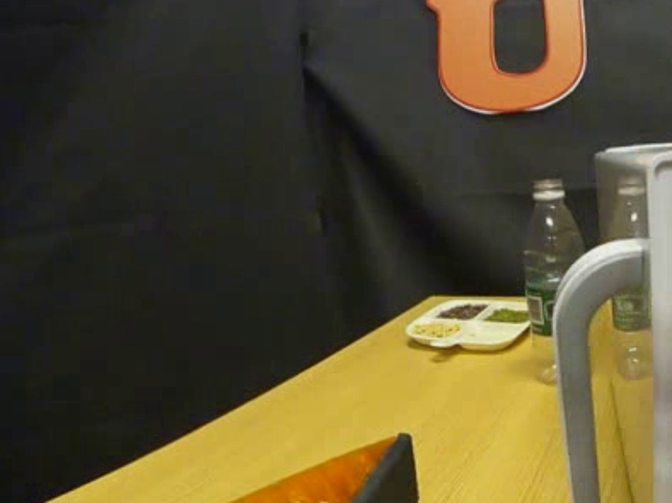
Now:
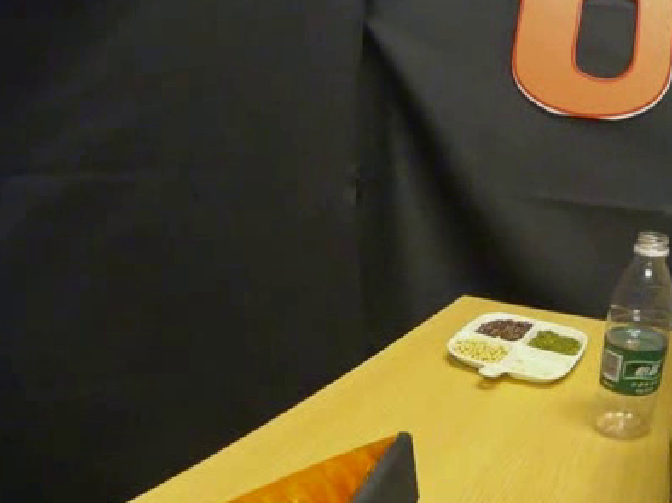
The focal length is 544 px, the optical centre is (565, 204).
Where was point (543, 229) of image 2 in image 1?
[496, 221]
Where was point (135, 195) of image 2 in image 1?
[119, 238]
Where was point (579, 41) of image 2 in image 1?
[495, 44]
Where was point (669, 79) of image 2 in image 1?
[584, 61]
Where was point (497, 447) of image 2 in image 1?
[447, 402]
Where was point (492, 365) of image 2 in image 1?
[445, 339]
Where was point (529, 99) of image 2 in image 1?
[460, 105]
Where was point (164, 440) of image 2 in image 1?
hidden
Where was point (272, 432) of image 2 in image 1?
[245, 412]
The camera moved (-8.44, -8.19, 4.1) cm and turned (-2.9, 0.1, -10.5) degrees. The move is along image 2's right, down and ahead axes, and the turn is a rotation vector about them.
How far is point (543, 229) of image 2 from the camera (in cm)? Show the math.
In image 1: (496, 221)
Lens distortion: small
Without the rotation = (496, 221) rotated by (2.9, -0.1, 10.5) degrees = (496, 181)
Parallax in y = 181 - 229 = -48 px
Pixels from centre = 181 - 204 = -23 px
Depth = (focal length * move down - pixels from centre * move ahead) / parallax = (544 * (-8.19) - (-23) * 4.1) / (-48) = (-4455.36 - (-94.3)) / (-48) = -4361.06 / (-48) = 90.9 cm
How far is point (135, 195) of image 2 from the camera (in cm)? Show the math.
In image 1: (119, 238)
Lens distortion: too large to triangulate
Estimated depth: about 56.9 cm
